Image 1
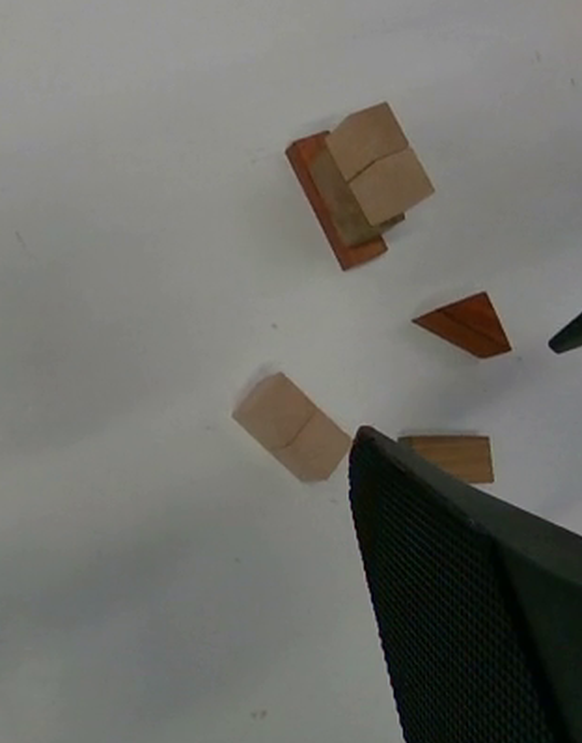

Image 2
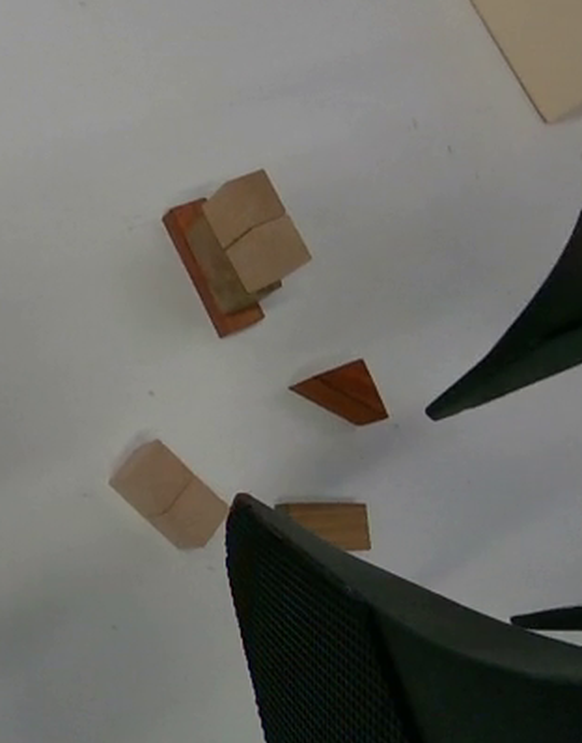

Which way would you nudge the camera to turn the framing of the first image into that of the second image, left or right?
right
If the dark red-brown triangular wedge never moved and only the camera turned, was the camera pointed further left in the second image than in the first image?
no
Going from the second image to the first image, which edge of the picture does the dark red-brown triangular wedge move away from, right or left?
left
